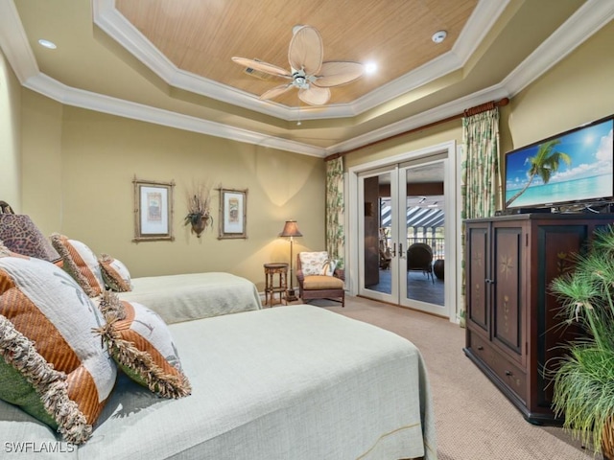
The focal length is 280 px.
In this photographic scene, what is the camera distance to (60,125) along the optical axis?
3322 mm

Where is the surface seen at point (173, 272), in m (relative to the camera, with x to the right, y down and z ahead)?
(-1.94, 0.62, 4.05)

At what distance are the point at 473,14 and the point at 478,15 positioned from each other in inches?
1.6

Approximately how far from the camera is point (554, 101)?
2615mm

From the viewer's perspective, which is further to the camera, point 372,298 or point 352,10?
point 372,298

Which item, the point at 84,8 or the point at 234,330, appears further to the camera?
the point at 84,8

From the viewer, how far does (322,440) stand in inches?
42.5

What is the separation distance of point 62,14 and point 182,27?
89 cm

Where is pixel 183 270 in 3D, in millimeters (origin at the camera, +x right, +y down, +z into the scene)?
(-1824, 603, 4145)

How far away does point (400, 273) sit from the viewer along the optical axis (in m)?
4.58

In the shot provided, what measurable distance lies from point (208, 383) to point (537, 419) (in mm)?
2151

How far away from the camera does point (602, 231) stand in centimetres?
176

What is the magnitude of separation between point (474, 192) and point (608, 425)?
8.59 feet

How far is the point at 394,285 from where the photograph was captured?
4691 mm

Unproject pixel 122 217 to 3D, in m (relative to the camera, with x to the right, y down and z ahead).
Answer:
(-2.44, -0.17, 3.70)

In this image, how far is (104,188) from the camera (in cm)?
360

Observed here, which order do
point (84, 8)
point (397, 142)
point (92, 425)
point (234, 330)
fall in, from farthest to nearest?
point (397, 142) > point (84, 8) > point (234, 330) > point (92, 425)

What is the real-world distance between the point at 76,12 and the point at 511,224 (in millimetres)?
3673

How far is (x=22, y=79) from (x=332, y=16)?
3203mm

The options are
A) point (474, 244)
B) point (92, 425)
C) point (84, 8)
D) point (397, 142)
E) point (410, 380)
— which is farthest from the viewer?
point (397, 142)

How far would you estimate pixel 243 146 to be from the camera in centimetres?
474

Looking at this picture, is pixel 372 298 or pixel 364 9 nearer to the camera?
pixel 364 9

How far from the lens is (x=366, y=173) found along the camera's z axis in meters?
5.23
